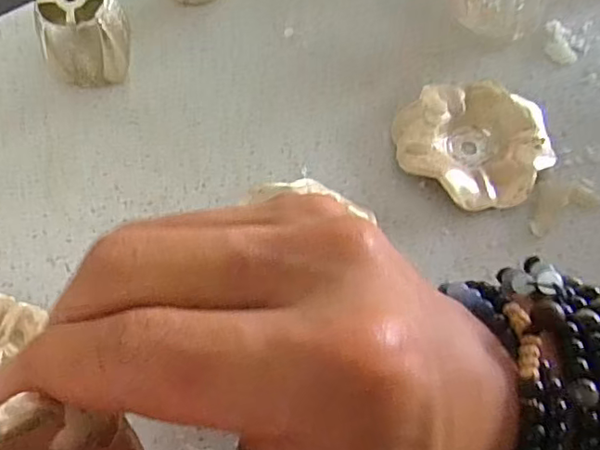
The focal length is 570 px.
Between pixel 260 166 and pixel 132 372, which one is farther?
pixel 260 166

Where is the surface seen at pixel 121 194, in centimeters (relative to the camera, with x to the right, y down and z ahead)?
(-8.0, -1.3, 25.1)

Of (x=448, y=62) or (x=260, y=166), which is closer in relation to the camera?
(x=260, y=166)

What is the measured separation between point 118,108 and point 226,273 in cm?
18.6

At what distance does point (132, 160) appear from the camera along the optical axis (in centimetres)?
26.0

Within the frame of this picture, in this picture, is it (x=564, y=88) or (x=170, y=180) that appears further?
(x=564, y=88)

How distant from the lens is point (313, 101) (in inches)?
11.05

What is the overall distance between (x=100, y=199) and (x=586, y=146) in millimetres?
220

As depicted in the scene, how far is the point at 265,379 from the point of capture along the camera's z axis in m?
0.099

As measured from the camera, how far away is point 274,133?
270 millimetres

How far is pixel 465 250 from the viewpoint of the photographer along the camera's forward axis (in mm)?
248

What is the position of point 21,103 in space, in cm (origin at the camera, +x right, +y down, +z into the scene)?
(-13.3, -5.7, 27.1)

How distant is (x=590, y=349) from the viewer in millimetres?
158

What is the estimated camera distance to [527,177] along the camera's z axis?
25.4 cm

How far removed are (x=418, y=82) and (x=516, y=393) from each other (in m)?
0.178

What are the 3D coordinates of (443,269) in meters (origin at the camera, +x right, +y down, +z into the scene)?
(0.059, 0.019, 0.242)

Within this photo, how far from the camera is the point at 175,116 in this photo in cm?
27.3

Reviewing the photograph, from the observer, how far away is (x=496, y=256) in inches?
9.69

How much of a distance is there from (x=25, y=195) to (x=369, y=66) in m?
0.174

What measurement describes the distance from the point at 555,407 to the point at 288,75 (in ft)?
0.644

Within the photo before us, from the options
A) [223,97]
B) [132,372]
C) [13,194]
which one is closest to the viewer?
[132,372]

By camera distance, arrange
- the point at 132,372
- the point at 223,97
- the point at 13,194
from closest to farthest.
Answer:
the point at 132,372
the point at 13,194
the point at 223,97

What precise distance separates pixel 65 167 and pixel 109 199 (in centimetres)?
2.7
